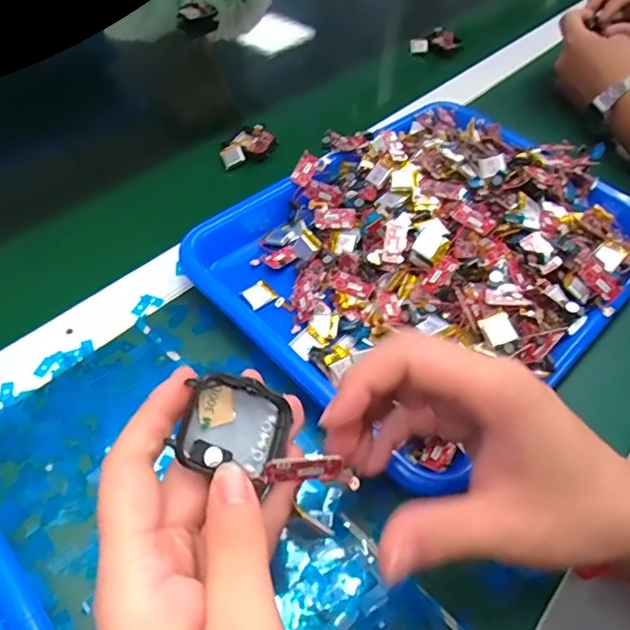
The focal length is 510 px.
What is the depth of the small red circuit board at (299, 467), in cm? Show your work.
Endpoints: (264, 472), (343, 466)
Physical size ≈ 3.1 cm
Size in pixels = √((343 − 264)² + (472 − 466)²) = 79 px
Depth = focal length × physical size ÷ size in pixels = 510 × 3.1 ÷ 79 = 20.0 cm
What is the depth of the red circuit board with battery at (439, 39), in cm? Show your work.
Endpoints: (409, 43), (462, 44)
Physical size ≈ 6.9 cm
Size in pixels = √((462 − 409)² + (44 − 43)²) = 53 px
Depth = focal length × physical size ÷ size in pixels = 510 × 6.9 ÷ 53 = 66.4 cm
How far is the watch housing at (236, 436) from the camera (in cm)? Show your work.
Endpoints: (184, 411), (287, 448)
Physical size ≈ 4.3 cm
Size in pixels = √((287 − 184)² + (448 − 411)²) = 109 px
Depth = focal length × physical size ÷ size in pixels = 510 × 4.3 ÷ 109 = 20.1 cm
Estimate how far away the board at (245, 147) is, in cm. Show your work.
Endpoints: (219, 153), (276, 137)
Physical size ≈ 5.6 cm
Size in pixels = √((276 − 219)² + (153 − 137)²) = 59 px
Depth = focal length × physical size ÷ size in pixels = 510 × 5.6 ÷ 59 = 48.4 cm
